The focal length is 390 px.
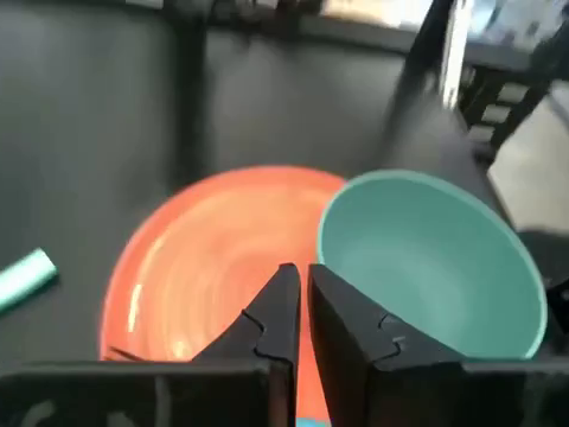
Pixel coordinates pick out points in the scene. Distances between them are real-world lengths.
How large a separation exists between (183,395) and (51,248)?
0.293 m

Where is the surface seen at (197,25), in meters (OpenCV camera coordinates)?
(-0.117, -0.252, 0.510)

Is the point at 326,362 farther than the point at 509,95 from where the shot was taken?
No

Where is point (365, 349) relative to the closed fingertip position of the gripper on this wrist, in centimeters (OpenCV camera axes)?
(0.7, 0.2, -4.7)

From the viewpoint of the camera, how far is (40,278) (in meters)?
0.252

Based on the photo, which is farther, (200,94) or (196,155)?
(200,94)

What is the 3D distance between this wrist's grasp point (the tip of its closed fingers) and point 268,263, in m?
0.190

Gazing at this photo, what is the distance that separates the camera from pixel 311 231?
1.060 feet

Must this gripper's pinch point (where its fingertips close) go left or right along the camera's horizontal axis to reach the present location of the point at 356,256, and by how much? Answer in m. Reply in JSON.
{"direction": "right", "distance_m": 0.048}

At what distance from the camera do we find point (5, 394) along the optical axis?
3.4 centimetres

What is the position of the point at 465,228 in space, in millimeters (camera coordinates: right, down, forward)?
(134, 11, 289)

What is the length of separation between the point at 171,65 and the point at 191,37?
0.236 ft

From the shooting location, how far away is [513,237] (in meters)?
0.265

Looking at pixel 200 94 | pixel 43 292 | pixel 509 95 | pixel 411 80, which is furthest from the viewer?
pixel 509 95

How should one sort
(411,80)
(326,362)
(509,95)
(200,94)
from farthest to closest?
(509,95) → (411,80) → (200,94) → (326,362)

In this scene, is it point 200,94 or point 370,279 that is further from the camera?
point 200,94

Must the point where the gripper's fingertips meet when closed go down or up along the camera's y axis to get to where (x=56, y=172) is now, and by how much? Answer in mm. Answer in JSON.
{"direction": "up", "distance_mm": 55}

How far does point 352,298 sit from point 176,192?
0.902 feet

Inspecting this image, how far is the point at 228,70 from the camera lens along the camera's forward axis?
46.0 cm

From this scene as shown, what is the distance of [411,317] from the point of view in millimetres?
276

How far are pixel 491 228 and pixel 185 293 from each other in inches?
8.72

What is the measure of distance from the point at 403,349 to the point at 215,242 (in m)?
0.244

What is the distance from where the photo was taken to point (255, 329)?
2.66 inches

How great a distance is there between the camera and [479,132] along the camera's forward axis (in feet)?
2.225

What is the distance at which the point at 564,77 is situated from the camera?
62.5cm

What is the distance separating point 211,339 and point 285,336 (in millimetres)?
203

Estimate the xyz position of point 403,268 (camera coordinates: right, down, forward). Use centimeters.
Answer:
(9.1, 4.2, 29.7)
